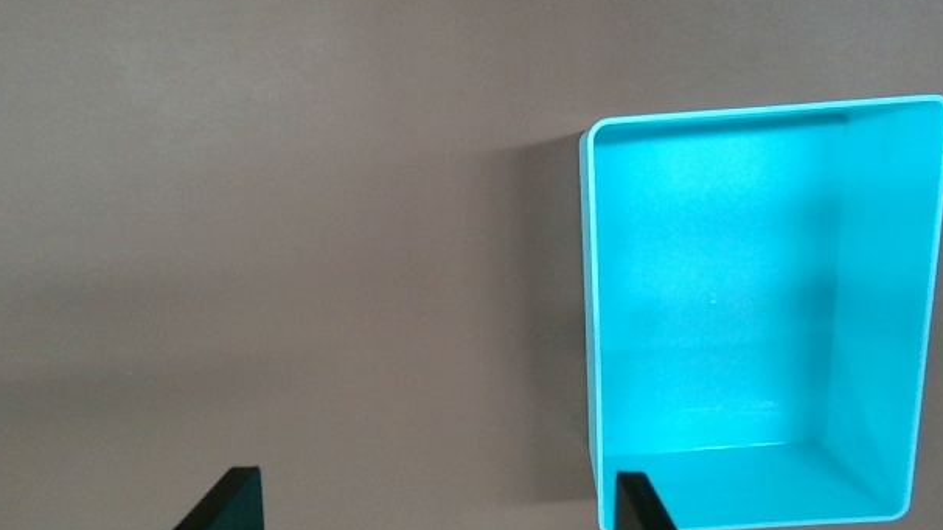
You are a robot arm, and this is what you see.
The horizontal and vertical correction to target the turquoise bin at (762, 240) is 10.0 inches right and 1.6 inches up.
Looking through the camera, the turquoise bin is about 20.3 inches away.
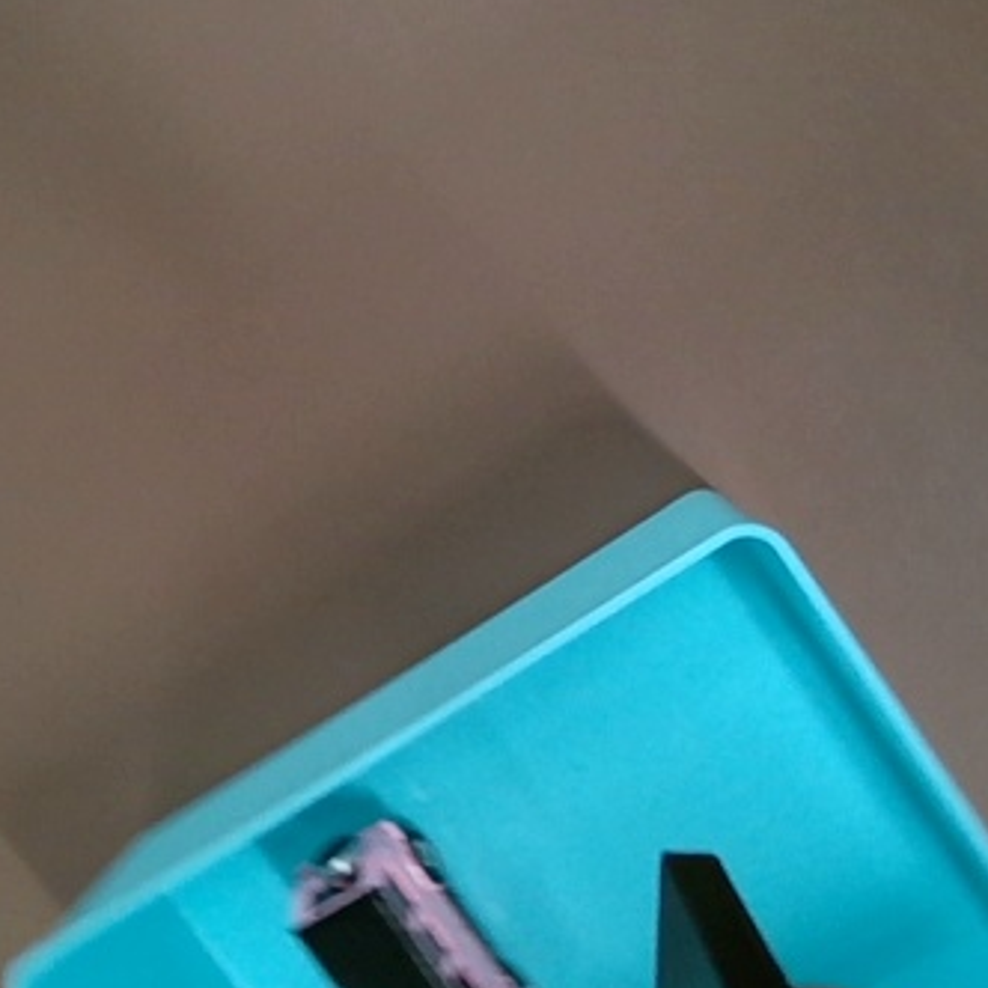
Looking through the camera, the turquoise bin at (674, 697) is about 18.5 inches away.
